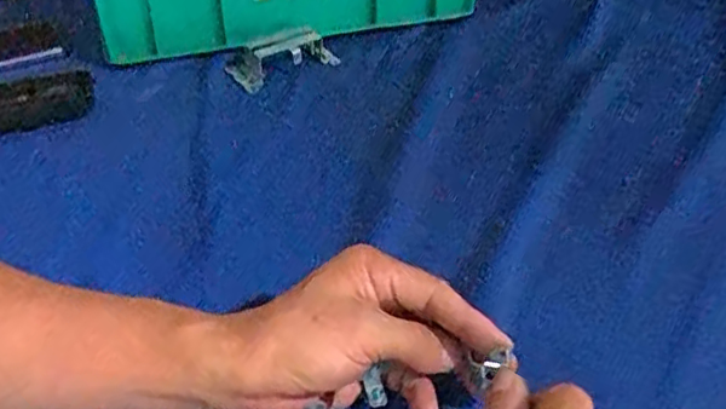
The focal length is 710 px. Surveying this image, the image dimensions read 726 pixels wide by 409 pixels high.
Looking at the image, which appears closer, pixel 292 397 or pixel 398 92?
pixel 292 397

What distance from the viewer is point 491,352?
35.2 centimetres

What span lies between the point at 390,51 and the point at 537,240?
0.822 feet

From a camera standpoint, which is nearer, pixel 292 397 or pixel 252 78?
pixel 292 397

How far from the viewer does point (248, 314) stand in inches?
13.87

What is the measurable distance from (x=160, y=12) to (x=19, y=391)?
0.439 meters

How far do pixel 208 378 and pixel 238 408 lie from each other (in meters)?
0.021

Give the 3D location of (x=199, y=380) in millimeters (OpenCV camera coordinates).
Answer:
(-80, 86, 343)

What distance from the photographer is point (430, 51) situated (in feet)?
2.433

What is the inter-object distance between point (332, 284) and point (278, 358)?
44mm

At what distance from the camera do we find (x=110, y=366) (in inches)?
13.95

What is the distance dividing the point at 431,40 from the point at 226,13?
216 mm

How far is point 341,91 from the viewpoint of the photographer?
2.306 feet

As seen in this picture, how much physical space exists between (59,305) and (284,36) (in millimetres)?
423

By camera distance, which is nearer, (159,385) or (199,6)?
(159,385)

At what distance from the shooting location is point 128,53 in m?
0.694

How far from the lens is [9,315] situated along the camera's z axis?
0.369 meters

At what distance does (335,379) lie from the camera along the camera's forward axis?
0.336 metres

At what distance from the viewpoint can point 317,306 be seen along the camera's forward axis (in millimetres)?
341

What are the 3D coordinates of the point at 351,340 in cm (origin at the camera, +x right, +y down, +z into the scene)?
(-0.5, 6.5, 33.6)

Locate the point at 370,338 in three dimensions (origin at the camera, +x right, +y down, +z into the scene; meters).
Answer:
(0.004, 0.064, 0.338)
